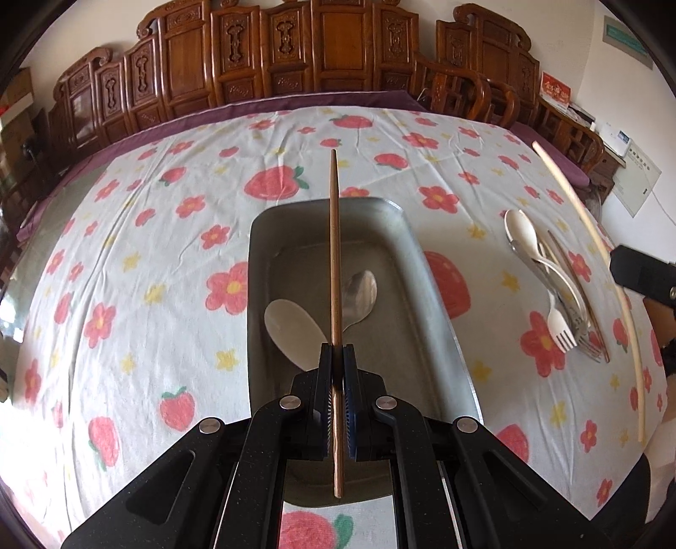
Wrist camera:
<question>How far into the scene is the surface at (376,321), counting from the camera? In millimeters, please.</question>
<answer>206</answer>
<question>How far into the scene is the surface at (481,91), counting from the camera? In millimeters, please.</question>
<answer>502</answer>
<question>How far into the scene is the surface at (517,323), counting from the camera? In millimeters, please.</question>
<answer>207</answer>
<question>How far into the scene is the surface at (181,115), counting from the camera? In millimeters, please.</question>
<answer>856</answer>
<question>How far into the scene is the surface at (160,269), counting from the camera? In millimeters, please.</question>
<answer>231</answer>
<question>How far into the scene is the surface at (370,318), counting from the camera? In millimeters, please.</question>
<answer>207</answer>
